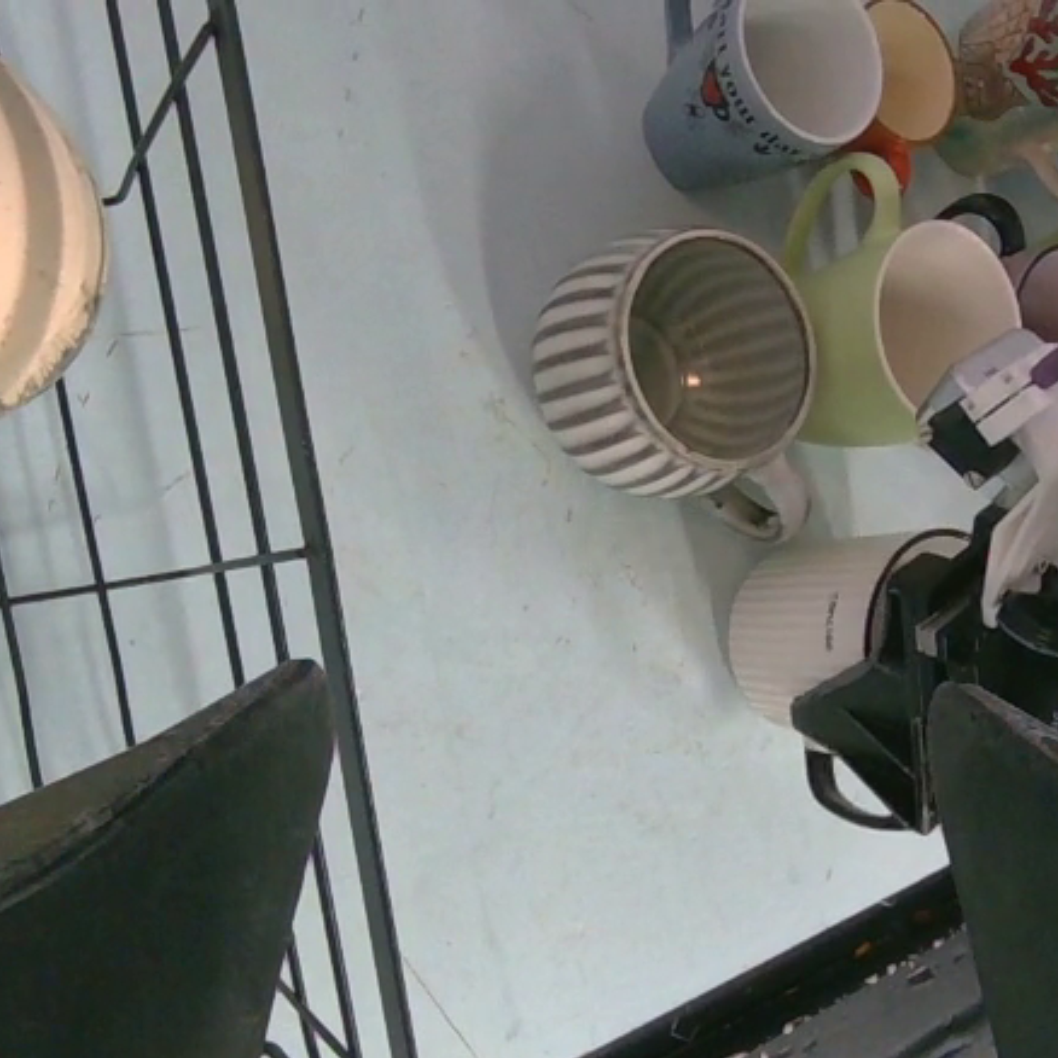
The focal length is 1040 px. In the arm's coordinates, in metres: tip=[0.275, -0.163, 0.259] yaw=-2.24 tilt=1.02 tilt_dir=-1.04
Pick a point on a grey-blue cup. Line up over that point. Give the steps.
Grey-blue cup: pixel (762, 102)
Spot straight below the gripper: (271, 660)
Gap right in the picture ~ 0.150 m
Gap up in the picture ~ 0.198 m
Picture right, in the arm's axes = (cos(yaw), sin(yaw)) = (cos(-2.24), sin(-2.24)) = (-0.620, -0.784)
Picture up, in the arm's axes = (-sin(yaw), cos(yaw)) = (0.784, -0.620)
Move = gap right * picture right + gap up * picture up = 0.150 * (-0.620, -0.784) + 0.198 * (0.784, -0.620) = (0.062, -0.240) m
Target = tip + move = (0.275, -0.163) + (0.062, -0.240) = (0.337, -0.403) m
Length of the move = sqrt(0.062**2 + (-0.240)**2) = 0.248 m
Lined up before the move (within 0.02 m)? 0.248 >= 0.02, so no
